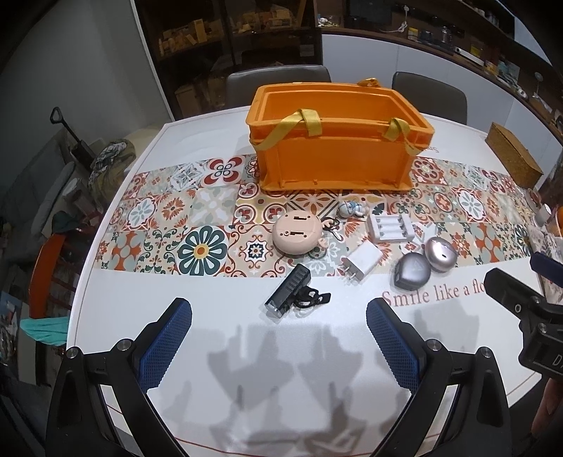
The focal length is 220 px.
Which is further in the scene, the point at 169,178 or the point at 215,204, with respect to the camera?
the point at 169,178

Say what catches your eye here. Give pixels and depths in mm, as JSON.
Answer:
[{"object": "grey oval case", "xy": [413, 271], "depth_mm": 258}, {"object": "empty orange crate", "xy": [338, 148], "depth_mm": 299}, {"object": "rose oval case", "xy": [440, 249], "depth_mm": 265}, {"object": "black bike light", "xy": [290, 292], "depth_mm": 261}, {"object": "small blue-white figurine", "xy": [348, 208], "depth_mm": 326}, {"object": "white battery charger", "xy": [391, 229], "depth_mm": 318}]

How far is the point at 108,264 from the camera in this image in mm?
346

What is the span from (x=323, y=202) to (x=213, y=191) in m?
0.21

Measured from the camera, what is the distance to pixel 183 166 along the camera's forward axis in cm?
47.8

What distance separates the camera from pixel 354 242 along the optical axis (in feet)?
1.05

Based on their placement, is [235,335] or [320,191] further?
[320,191]

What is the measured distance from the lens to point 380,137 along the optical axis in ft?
0.88

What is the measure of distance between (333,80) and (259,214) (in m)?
0.90

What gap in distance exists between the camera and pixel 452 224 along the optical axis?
316 mm

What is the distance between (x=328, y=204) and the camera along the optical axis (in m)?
0.36

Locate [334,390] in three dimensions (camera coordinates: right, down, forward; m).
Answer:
(0.068, 0.187, 0.215)

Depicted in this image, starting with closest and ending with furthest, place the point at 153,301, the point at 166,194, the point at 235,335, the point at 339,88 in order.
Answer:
the point at 235,335
the point at 153,301
the point at 339,88
the point at 166,194

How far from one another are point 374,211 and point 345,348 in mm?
231

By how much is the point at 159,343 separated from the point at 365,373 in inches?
9.87

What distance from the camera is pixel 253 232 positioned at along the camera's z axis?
13.68 inches

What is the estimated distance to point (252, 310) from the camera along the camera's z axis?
281 millimetres

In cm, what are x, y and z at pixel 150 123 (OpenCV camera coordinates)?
(-102.0, -91.4, 130.7)
